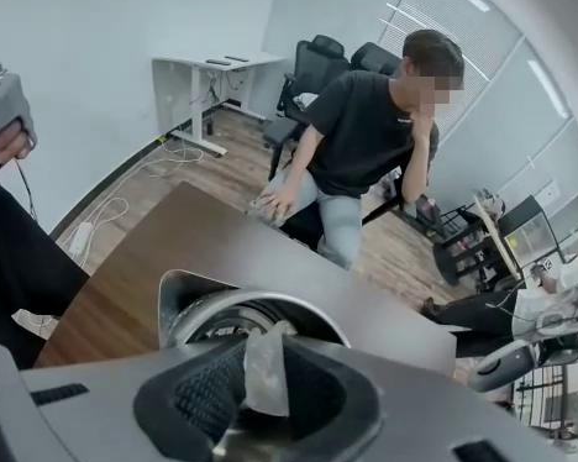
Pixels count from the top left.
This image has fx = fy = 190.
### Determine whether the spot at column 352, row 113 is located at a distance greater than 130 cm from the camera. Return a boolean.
False

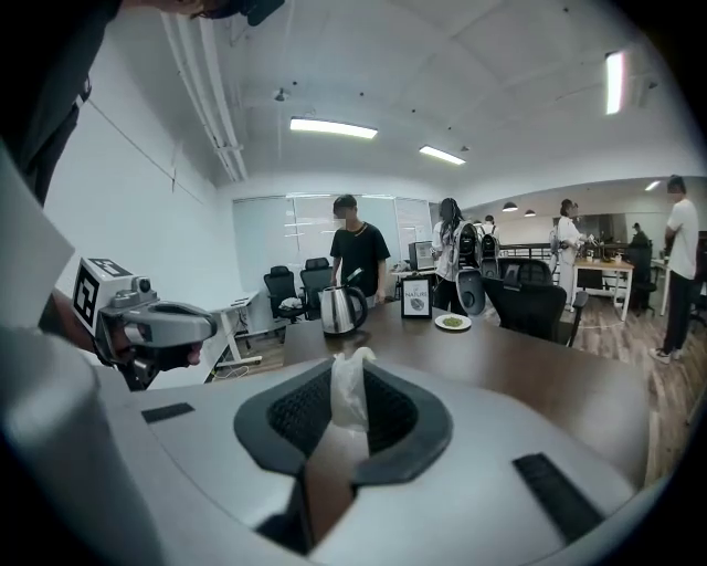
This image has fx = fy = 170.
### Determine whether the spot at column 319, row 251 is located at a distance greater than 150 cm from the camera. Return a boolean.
True

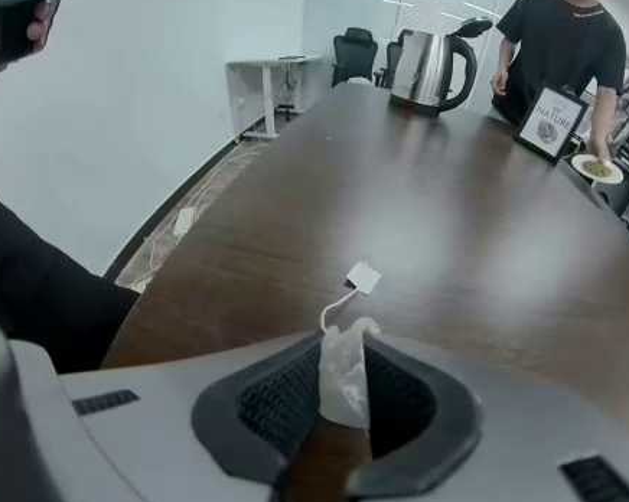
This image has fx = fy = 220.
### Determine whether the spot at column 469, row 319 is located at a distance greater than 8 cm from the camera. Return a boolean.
True

